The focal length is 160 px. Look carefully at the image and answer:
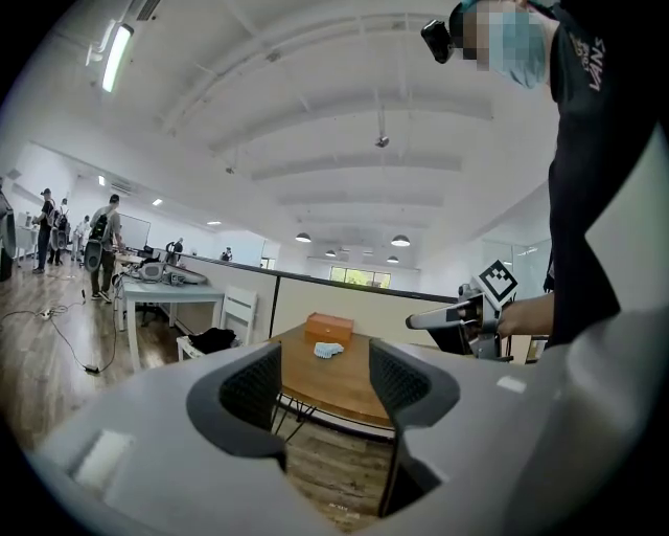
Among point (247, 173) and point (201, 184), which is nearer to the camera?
point (201, 184)

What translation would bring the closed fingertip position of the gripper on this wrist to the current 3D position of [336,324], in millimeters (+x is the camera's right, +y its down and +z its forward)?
(24, 259, 696)

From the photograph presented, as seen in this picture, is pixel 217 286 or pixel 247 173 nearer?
pixel 217 286

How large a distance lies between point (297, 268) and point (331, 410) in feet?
20.889

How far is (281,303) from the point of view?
1081mm

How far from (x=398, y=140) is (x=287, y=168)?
2.703m

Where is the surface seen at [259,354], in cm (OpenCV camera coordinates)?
(-4.3, 5.5, 8.5)

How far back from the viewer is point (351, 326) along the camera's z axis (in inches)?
31.70

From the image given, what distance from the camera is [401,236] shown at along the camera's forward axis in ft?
13.484

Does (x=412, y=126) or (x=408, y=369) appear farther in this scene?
(x=412, y=126)

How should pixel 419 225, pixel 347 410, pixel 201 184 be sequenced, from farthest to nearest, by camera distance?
pixel 419 225, pixel 201 184, pixel 347 410

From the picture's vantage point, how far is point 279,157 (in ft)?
10.687

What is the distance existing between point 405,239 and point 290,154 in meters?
3.611

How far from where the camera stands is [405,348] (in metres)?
0.090

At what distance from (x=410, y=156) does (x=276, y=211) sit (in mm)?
4596

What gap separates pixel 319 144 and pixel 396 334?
360.1cm

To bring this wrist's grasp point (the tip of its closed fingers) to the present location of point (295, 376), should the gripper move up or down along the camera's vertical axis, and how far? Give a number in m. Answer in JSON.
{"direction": "down", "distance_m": 0.273}

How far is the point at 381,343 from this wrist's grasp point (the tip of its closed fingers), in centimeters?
2.9

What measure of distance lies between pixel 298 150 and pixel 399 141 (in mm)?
2126

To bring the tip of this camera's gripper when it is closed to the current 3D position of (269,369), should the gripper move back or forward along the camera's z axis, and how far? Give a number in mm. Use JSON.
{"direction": "back", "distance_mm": 21}

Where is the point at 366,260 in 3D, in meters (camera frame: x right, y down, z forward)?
(1.437, -0.195, 6.130)

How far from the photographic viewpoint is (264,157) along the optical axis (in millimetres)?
3250

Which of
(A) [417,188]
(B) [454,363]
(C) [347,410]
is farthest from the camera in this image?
(A) [417,188]

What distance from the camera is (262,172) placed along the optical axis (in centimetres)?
380.9

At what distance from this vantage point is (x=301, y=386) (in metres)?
0.360

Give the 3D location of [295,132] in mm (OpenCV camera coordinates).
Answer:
(-677, -2602, 2527)

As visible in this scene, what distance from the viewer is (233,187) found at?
3.739 meters
